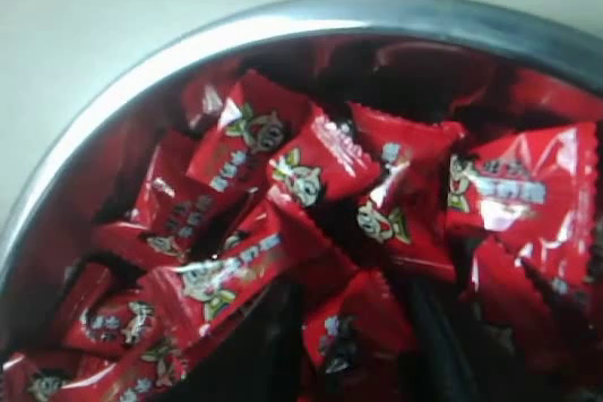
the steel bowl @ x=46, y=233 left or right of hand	left
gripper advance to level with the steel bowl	4.2 centimetres
